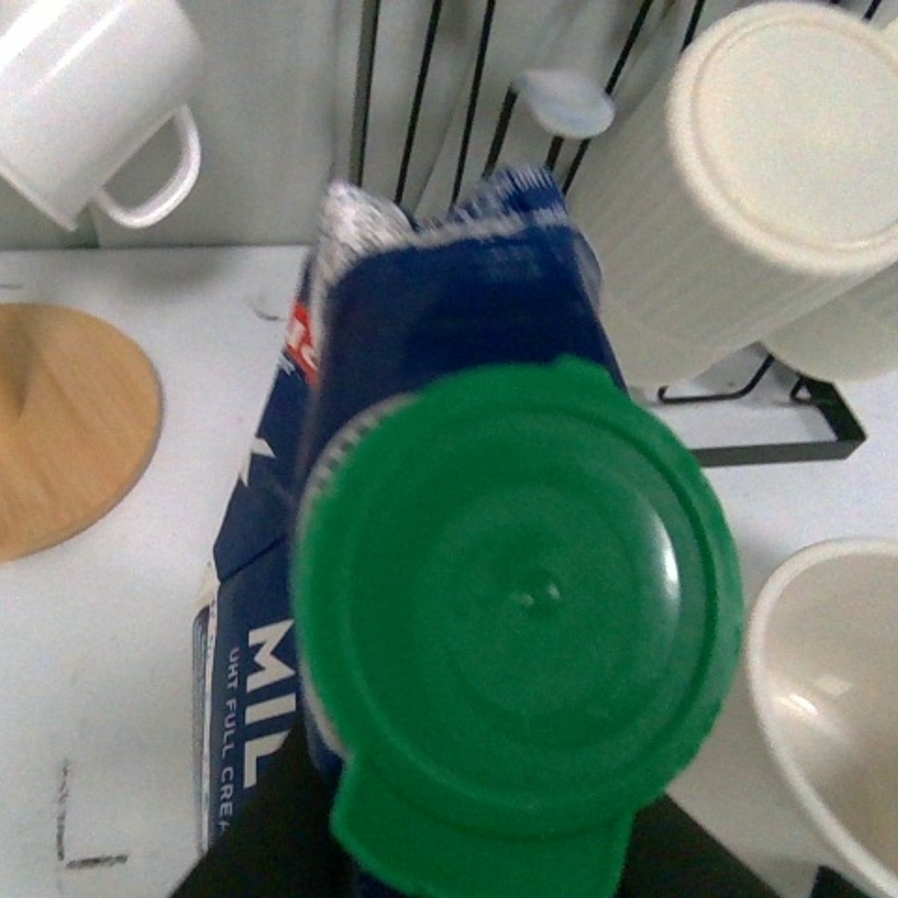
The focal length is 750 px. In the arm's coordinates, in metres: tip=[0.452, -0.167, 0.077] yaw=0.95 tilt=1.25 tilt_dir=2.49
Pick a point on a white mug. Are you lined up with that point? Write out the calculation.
White mug: pixel (51, 85)
Spot straight below the gripper: (412, 617)
Offset right in the image ≈ -0.087 m
Offset up in the image ≈ 0.146 m
Image right, in the arm's axes = (cos(yaw), sin(yaw)) = (cos(0.95), sin(0.95)) = (0.582, 0.813)
Image up, in the arm's axes = (-sin(yaw), cos(yaw)) = (-0.813, 0.582)
Move = offset right × image right + offset up × image up = -0.087 × (0.582, 0.813) + 0.146 × (-0.813, 0.582) = (-0.169, 0.014) m
New position = tip + move = (0.452, -0.167) + (-0.169, 0.014) = (0.283, -0.153) m
Length of the move = √((-0.169)² + 0.014²) = 0.170 m
Lined up (within 0.02 m)? 0.170 ≥ 0.02, so no
